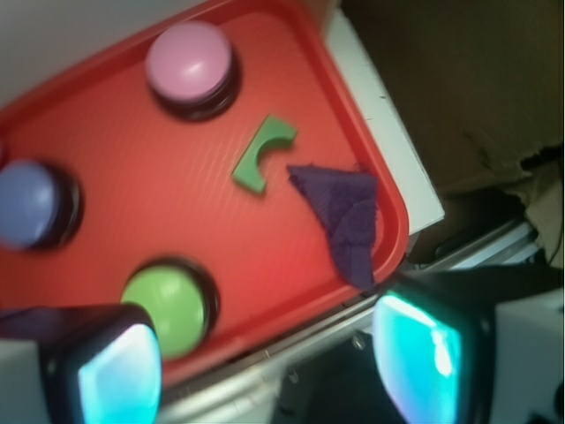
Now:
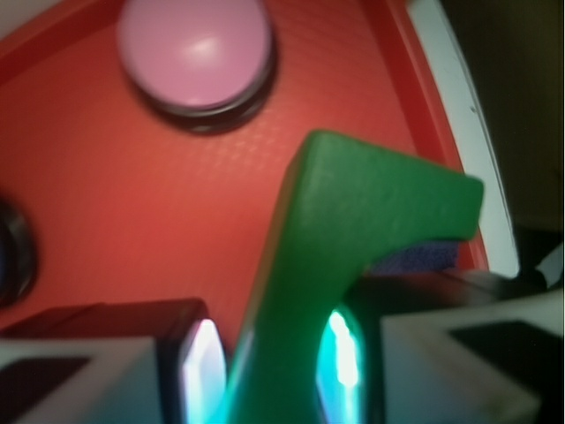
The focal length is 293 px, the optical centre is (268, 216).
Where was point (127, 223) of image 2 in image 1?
[146, 181]
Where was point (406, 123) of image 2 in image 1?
[330, 108]
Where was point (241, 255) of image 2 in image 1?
[221, 200]
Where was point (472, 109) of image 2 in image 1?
[382, 96]
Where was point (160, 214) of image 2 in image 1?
[167, 173]
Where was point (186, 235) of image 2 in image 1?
[184, 187]
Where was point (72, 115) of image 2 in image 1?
[116, 114]
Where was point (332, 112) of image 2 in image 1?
[278, 104]
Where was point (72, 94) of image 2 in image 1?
[116, 101]
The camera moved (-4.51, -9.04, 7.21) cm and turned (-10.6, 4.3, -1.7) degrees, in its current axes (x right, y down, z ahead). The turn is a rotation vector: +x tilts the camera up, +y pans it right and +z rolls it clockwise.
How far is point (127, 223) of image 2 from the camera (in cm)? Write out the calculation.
Same point in image 1: (146, 181)
Lens distortion: small
Corrected for the turn = (146, 181) rotated by (10.6, -4.3, 1.7) degrees = (115, 117)
Disparity in y = 117 − 223 = -106 px
Pixels from centre = 117 − 216 = -99 px
Depth = (focal length × move down − pixels from centre × move ahead) / disparity = (293 × (-9.04) − (-99) × 7.21) / (-106) = (-2648.72 − (-713.79)) / (-106) = -1934.93 / (-106) = 18.3 cm
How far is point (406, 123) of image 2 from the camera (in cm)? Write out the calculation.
Same point in image 1: (330, 108)
Lens distortion: small
Corrected for the turn = (330, 108) rotated by (10.6, -4.3, 1.7) degrees = (316, 45)
Disparity in x = 316 − 406 = -90 px
Pixels from centre = 316 − 268 = 48 px
Depth = (focal length × move right − pixels from centre × move ahead) / disparity = (293 × (-4.51) − 48 × 7.21) / (-90) = (-1321.43 − 346.08) / (-90) = -1667.51 / (-90) = 18.5 cm
